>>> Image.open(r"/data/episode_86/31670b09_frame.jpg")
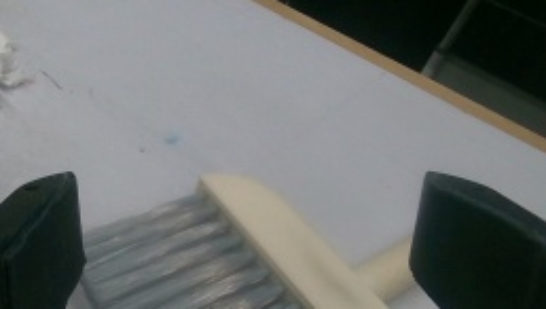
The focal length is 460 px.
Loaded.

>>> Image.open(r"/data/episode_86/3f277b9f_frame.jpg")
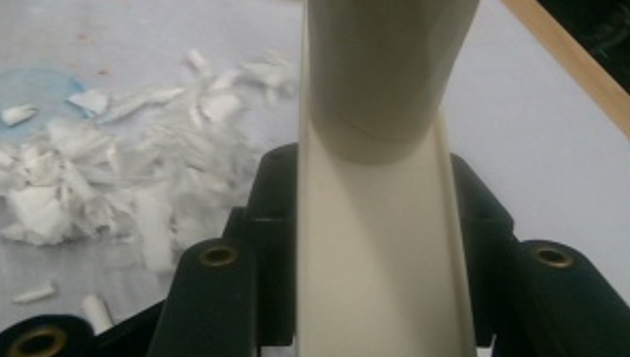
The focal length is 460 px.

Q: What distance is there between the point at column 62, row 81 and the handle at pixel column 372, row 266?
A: 21cm
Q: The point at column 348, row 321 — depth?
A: 7cm
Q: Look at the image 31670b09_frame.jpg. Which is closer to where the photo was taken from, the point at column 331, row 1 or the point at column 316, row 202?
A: the point at column 316, row 202
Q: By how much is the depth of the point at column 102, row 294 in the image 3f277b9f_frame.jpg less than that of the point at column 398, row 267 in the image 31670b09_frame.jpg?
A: 6cm
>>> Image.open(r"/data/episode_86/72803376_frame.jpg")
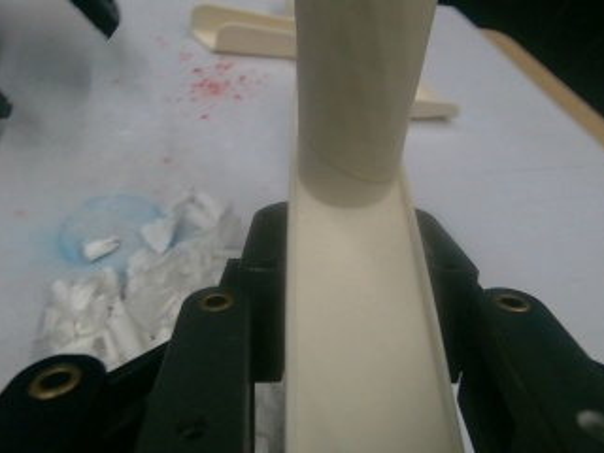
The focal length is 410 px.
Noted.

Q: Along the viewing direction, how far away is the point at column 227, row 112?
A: 26cm
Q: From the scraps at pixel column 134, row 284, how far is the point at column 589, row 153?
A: 37cm
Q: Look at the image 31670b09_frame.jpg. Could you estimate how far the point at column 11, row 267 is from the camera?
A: 6cm
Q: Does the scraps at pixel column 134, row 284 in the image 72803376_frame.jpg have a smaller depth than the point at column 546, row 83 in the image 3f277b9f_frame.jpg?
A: yes
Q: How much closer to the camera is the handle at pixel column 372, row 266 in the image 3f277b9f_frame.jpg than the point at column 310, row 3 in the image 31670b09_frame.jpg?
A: 191cm
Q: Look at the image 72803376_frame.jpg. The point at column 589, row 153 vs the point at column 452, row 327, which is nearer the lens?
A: the point at column 452, row 327
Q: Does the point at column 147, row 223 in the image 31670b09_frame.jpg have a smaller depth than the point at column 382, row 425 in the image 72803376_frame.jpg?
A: no
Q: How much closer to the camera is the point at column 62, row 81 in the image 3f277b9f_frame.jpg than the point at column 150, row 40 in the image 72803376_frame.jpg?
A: 6cm
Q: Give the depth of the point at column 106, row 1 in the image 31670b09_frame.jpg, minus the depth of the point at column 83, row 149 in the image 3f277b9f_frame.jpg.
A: 19cm
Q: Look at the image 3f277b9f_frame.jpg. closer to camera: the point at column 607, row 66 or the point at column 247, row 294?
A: the point at column 247, row 294
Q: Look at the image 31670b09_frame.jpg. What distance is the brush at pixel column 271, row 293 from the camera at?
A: 19cm
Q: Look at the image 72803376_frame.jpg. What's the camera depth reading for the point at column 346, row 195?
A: 9cm
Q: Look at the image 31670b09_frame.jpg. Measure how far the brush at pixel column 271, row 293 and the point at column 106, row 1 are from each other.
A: 32cm
